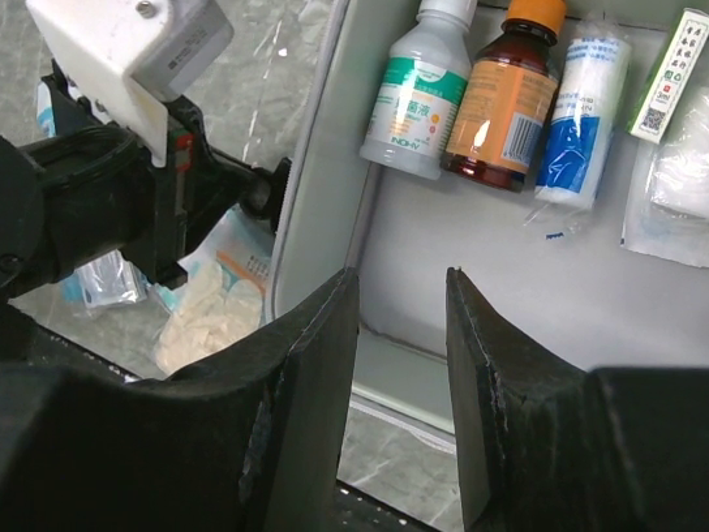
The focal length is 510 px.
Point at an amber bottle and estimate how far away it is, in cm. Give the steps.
Position in the image: (511, 88)
Edges: (472, 74), (551, 100)
Size in the image = sqrt((551 - 472)^2 + (100 - 74)^2) = 83 px
Real size ≈ 4.1 cm
Depth = focal length * real size / size in the image = 510 * 4.1 / 83 = 25.2 cm
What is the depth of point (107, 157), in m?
0.20
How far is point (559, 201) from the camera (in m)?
0.25
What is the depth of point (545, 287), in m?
0.28
